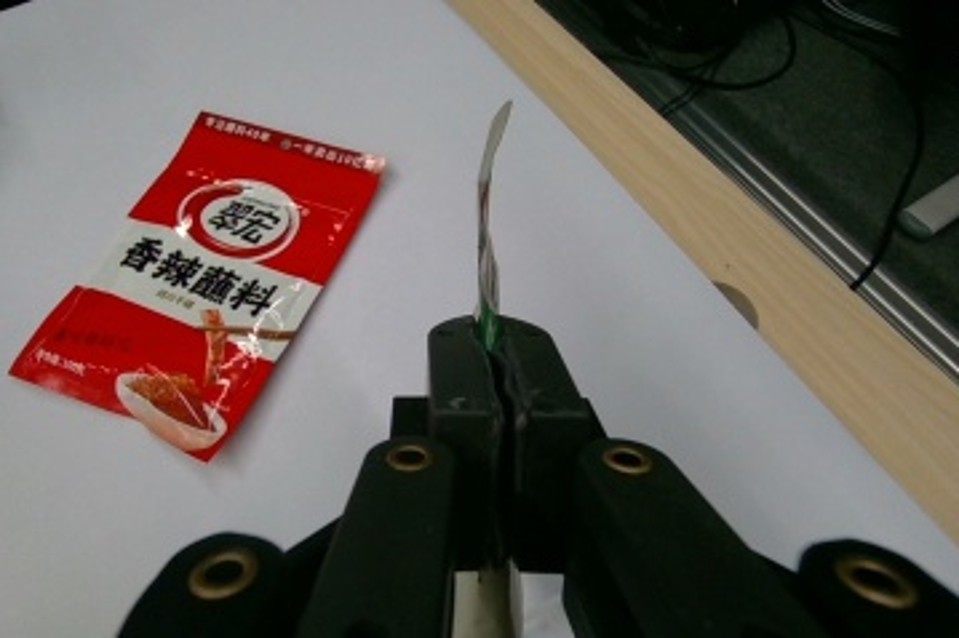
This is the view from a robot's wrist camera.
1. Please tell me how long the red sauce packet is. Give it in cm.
That's around 21.9 centimeters.
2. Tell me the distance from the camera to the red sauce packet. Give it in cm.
34.2 centimeters.
